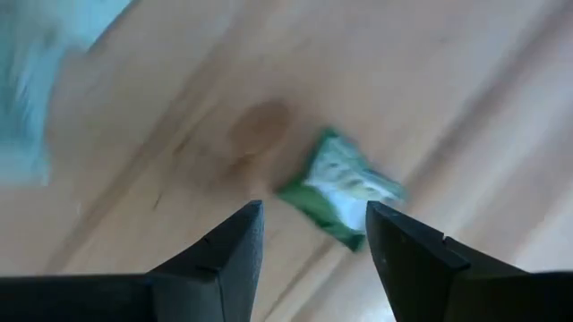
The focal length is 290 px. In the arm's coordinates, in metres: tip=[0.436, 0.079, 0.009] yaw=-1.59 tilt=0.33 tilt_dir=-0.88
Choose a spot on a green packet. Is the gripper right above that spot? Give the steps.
Green packet: at (331, 190)
Where the gripper would land: (312, 205)
Offset right in the image ≈ 0.007 m
Offset up in the image ≈ 0.006 m
Image right, in the arm's axes = (cos(yaw), sin(yaw)) = (cos(-1.59), sin(-1.59)) = (-0.019, -1.000)
Image up, in the arm's axes = (-sin(yaw), cos(yaw)) = (1.000, -0.019)
Move = offset right × image right + offset up × image up = 0.007 × (-0.019, -1.000) + 0.006 × (1.000, -0.019) = (0.006, -0.007) m
Goal = tip + move = (0.436, 0.079) + (0.006, -0.007) = (0.442, 0.072) m
Length of the move = √(0.006² + (-0.007)²) = 0.009 m
Lined up (within 0.02 m)? 0.009 < 0.02, so yes
